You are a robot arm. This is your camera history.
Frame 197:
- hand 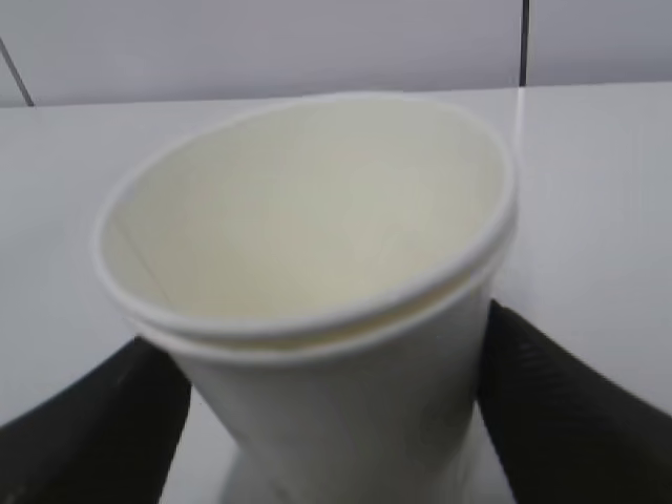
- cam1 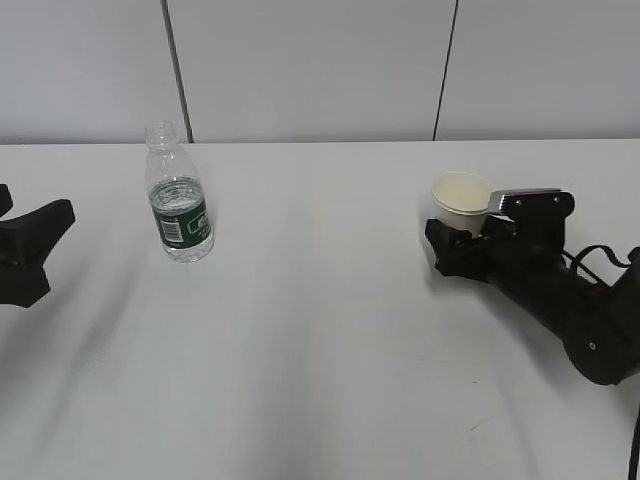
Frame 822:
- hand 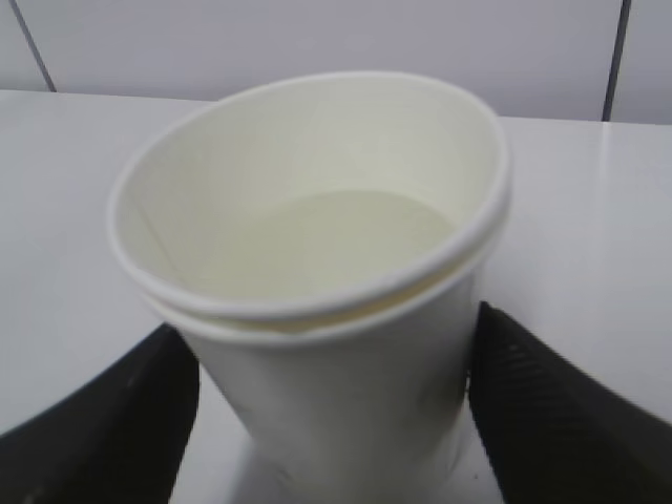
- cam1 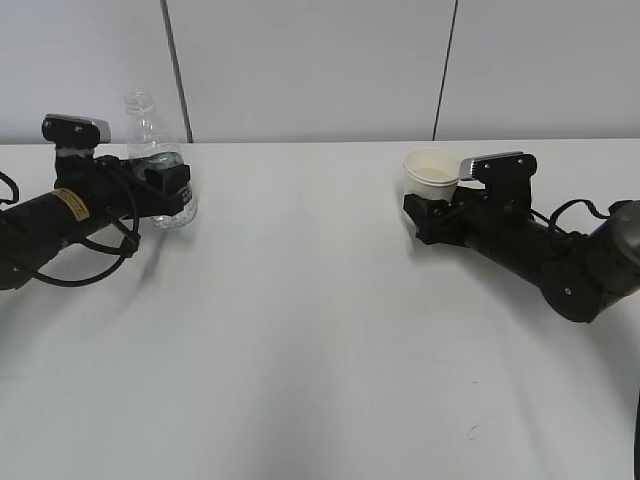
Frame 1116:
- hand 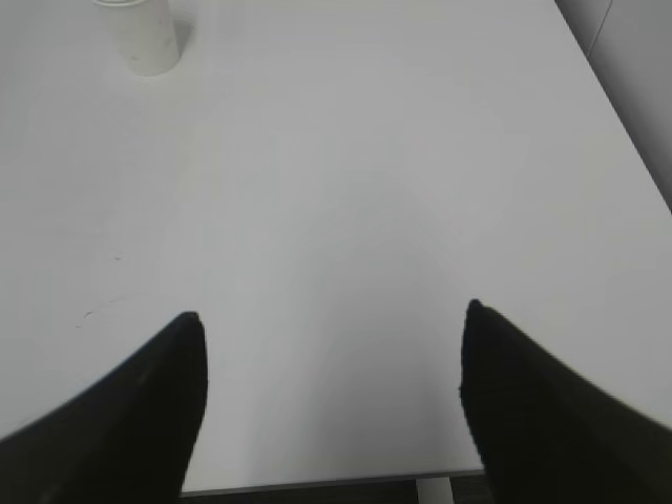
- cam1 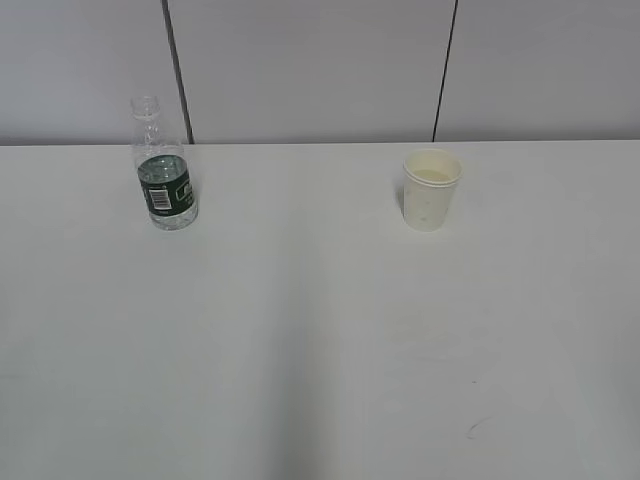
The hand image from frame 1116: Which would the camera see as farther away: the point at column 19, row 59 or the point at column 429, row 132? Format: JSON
{"answer": "point at column 19, row 59"}
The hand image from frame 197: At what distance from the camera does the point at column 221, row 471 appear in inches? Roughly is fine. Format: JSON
{"answer_in": 6}
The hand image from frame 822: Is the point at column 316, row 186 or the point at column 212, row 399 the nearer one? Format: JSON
{"answer": "point at column 316, row 186"}
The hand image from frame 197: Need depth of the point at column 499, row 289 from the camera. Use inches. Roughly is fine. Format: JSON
{"answer_in": 7}
